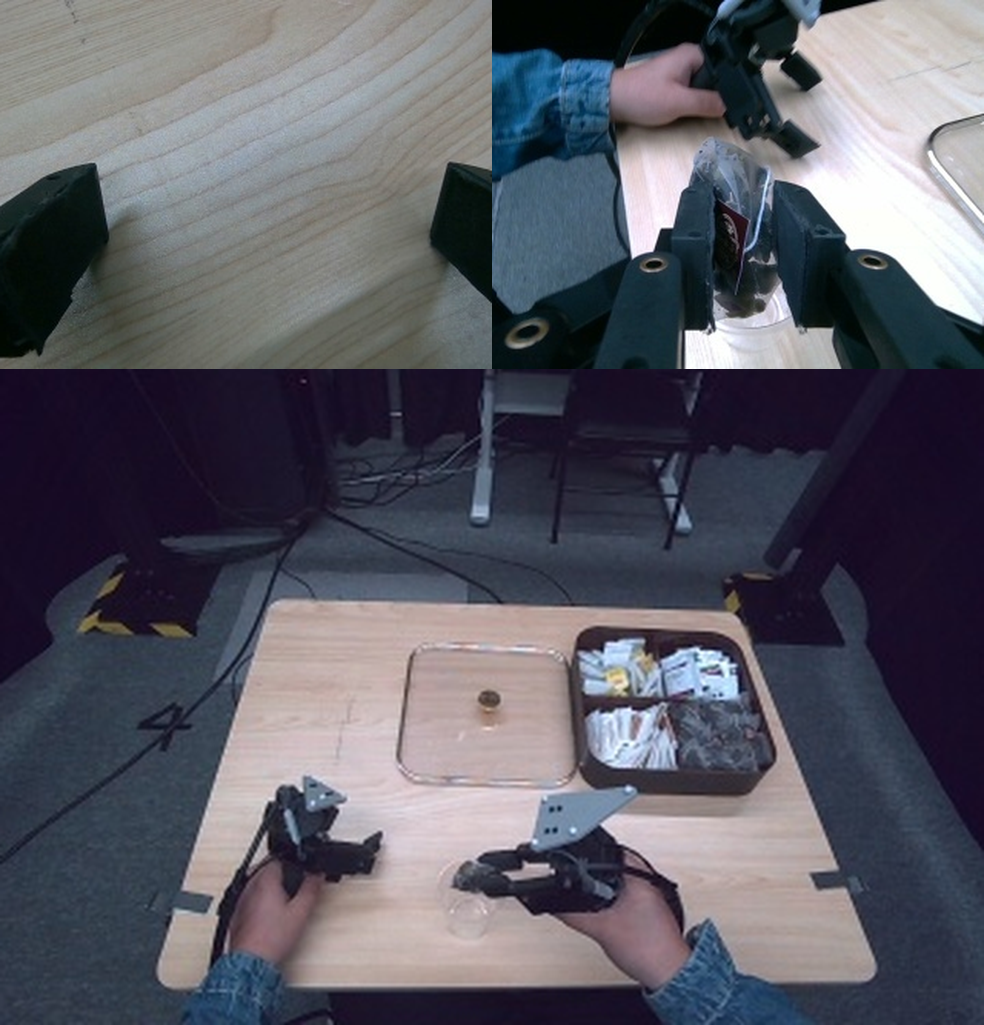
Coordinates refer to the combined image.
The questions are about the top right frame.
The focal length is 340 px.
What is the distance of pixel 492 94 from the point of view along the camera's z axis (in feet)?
0.87

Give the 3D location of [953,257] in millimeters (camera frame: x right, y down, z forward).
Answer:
(149, 51, 241)

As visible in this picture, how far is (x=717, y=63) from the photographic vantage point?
0.26 m

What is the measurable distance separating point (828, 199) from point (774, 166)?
5.4 centimetres

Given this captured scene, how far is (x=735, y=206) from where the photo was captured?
9.7 centimetres

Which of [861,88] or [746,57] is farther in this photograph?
[861,88]

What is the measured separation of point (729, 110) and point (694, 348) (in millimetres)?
175

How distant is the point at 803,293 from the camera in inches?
3.10

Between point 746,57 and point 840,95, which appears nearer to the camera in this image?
point 746,57

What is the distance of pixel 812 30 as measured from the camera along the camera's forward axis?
0.43 meters

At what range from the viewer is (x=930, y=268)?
238 mm

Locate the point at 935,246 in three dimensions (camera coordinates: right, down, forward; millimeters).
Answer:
(140, 44, 247)

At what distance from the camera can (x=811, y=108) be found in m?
0.34

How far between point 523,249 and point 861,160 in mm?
1026

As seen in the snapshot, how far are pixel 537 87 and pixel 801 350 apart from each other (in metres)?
0.29

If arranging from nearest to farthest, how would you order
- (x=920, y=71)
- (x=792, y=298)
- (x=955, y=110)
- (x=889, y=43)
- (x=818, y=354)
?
(x=792, y=298), (x=818, y=354), (x=955, y=110), (x=920, y=71), (x=889, y=43)

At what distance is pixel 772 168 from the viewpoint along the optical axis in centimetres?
29.9

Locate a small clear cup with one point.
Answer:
(751, 326)
